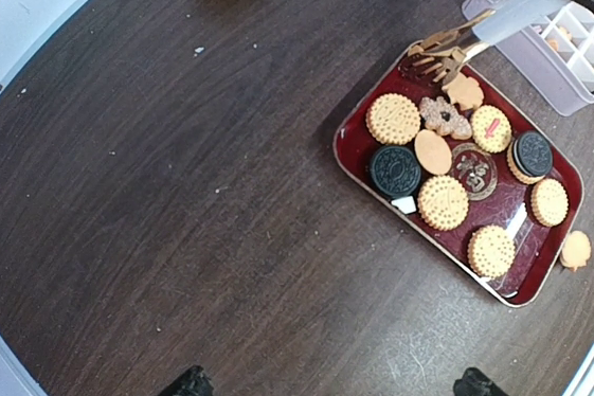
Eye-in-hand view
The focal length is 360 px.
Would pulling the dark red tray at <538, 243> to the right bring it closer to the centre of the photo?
no
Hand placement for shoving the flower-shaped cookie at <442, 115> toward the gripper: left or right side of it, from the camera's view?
right
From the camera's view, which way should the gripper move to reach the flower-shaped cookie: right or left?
right
